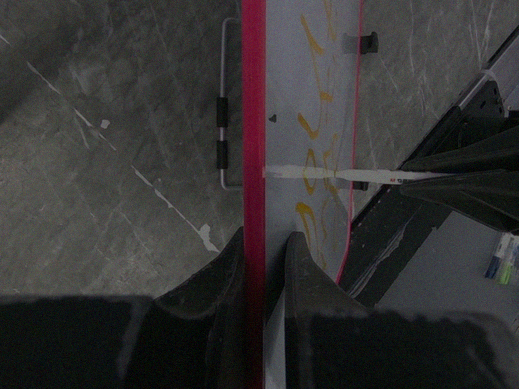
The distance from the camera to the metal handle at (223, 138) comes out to 327 millimetres.
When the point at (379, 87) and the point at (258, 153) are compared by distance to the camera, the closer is the point at (258, 153).
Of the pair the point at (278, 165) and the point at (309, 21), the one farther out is the point at (309, 21).
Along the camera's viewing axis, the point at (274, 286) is 114 millimetres out.
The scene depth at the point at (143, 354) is 40 millimetres.
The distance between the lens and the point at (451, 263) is 535 millimetres.
